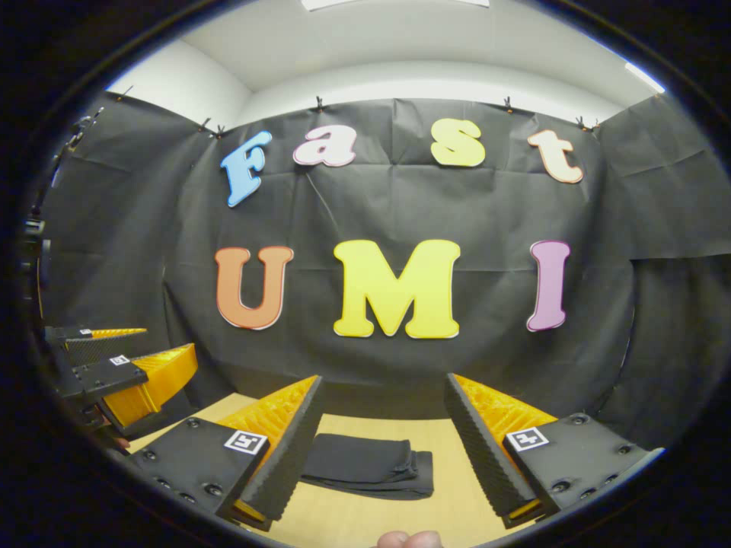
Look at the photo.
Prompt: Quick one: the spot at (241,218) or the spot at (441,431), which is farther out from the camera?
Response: the spot at (241,218)

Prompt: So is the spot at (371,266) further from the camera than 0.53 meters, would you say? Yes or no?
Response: yes

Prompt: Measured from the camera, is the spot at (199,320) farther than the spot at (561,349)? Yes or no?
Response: yes

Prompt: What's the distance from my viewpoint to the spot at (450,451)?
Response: 0.462 meters

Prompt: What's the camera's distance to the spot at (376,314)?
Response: 0.711 meters

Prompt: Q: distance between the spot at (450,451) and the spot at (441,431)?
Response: 0.118 meters

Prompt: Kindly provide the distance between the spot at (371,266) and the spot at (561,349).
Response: 0.707 meters

